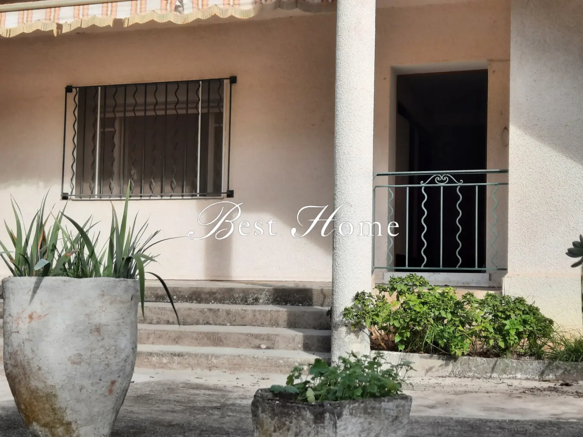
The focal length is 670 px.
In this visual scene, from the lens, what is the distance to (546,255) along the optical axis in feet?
17.5

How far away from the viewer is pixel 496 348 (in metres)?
4.93

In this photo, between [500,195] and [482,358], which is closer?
[482,358]

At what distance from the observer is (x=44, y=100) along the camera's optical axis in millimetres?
7824

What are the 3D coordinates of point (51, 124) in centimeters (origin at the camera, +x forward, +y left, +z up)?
(778, 281, 109)

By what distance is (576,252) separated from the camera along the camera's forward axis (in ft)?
8.05

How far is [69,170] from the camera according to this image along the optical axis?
773 cm

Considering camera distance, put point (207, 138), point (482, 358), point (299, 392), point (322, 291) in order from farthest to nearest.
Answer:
point (207, 138)
point (322, 291)
point (482, 358)
point (299, 392)

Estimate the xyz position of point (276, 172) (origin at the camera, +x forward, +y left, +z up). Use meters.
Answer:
(7.20, 0.16, 0.50)

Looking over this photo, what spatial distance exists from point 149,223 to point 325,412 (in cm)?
539

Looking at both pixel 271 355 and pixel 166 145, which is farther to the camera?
pixel 166 145

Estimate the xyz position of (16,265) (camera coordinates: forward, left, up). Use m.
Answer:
(3.02, 1.25, -0.21)

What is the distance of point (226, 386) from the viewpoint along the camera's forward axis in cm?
459

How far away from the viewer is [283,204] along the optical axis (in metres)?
7.16

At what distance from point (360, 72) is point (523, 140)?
1532 mm

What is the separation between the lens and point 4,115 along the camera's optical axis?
7.95m

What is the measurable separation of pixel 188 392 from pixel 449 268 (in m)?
2.65

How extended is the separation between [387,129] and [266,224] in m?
1.62

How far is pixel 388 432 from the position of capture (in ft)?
7.83

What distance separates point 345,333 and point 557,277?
1774 mm

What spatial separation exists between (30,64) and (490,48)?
17.2 ft

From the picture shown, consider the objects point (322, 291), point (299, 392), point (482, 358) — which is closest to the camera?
point (299, 392)

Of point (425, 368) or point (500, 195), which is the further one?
point (500, 195)
